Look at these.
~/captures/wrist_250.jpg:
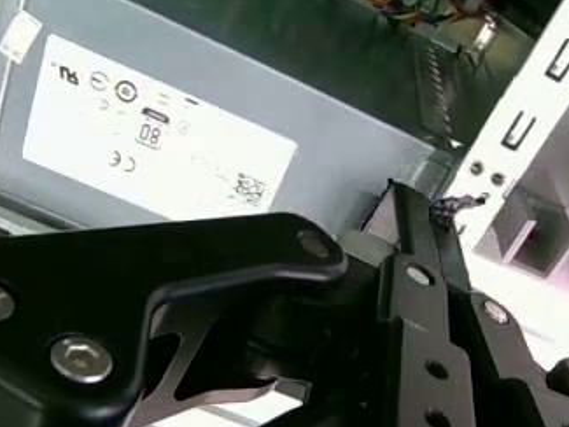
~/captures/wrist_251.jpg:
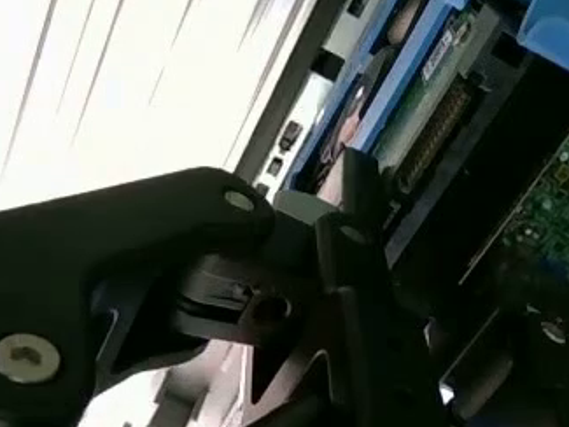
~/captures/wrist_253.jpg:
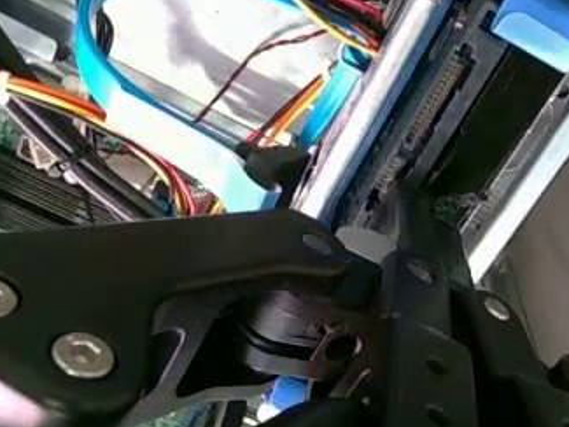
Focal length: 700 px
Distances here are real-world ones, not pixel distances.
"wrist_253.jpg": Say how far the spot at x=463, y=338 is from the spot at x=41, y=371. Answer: ~7.0 cm
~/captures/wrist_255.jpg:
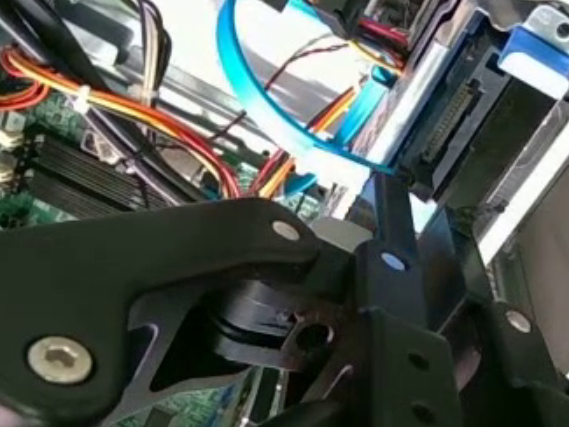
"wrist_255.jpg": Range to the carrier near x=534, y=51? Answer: ~15.6 cm
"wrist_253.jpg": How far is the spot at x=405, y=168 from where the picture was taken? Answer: ~15.2 cm
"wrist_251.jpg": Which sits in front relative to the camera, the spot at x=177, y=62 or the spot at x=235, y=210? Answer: the spot at x=235, y=210
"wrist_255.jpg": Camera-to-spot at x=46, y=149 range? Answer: ~34.9 cm
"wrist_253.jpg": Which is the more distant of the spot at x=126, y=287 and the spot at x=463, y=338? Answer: the spot at x=463, y=338
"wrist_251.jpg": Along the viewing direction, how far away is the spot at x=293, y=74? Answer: ~29.7 cm
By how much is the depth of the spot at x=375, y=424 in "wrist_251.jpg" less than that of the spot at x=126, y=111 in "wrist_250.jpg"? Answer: 14.4 cm
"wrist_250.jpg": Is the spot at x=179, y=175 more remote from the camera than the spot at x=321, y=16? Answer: no
